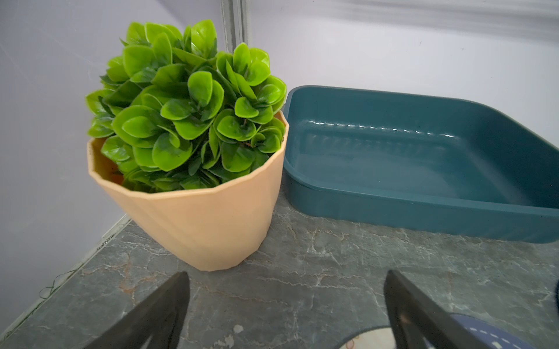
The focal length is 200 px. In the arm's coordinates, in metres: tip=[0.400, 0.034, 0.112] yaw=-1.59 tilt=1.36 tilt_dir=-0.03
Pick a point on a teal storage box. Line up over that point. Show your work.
Teal storage box: at (400, 160)
Going straight down, the gripper lands at: (273, 341)
Gap right in the picture ≈ 0.207 m
Gap up in the picture ≈ 0.225 m
Picture right, in the arm's axes = (cos(yaw), sin(yaw)) = (cos(-1.59), sin(-1.59)) = (-0.019, -1.000)
Picture up, in the arm's axes = (-sin(yaw), cos(yaw)) = (1.000, -0.019)
Move = gap right * picture right + gap up * picture up = 0.207 * (-0.019, -1.000) + 0.225 * (1.000, -0.019) = (0.221, -0.211) m
New position = tip + move = (0.400, 0.034) + (0.221, -0.211) = (0.621, -0.177) m
Distance to move = sqrt(0.221^2 + (-0.211)^2) = 0.306 m
Lined up to begin with (within 0.02 m)? 0.306 >= 0.02, so no
